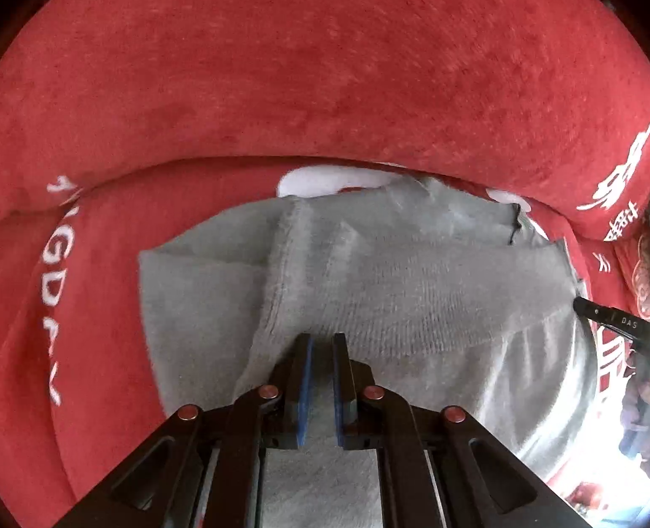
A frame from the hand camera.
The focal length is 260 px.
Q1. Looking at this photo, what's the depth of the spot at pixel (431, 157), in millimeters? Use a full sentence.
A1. From the lens, the spot at pixel (431, 157) is about 160 mm away.

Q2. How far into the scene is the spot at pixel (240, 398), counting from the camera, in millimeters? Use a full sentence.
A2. The spot at pixel (240, 398) appears at a camera distance of 71 mm.

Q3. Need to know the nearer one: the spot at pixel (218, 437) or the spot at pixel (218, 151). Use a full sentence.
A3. Of the spot at pixel (218, 151) and the spot at pixel (218, 437), the one nearer the lens is the spot at pixel (218, 437).

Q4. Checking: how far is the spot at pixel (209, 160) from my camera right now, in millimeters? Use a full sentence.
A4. Along the camera's viewing axis, the spot at pixel (209, 160) is 160 mm out.

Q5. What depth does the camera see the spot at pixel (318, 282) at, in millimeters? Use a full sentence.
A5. The camera is separated from the spot at pixel (318, 282) by 130 mm.

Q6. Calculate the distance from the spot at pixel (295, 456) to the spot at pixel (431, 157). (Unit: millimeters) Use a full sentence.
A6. The real-world distance between the spot at pixel (295, 456) and the spot at pixel (431, 157) is approximately 198 mm.

